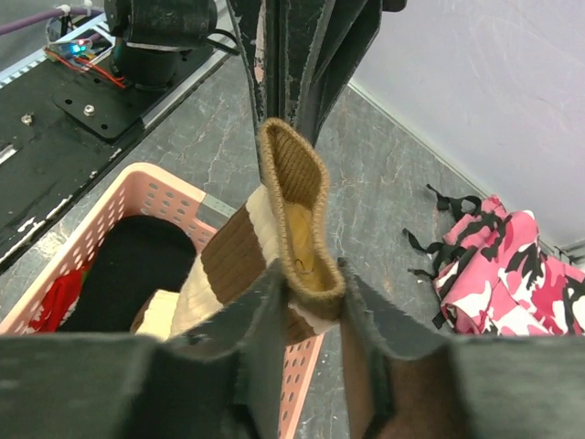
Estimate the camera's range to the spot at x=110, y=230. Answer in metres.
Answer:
approx. 0.348 m
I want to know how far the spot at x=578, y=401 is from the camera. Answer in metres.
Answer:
approx. 0.029 m
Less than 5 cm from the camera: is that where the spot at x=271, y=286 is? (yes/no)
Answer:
no
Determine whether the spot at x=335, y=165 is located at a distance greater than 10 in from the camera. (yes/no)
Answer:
yes
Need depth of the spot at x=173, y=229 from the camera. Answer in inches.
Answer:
approx. 14.9 in
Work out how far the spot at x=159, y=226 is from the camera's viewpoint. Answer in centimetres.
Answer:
approx. 37.4 cm
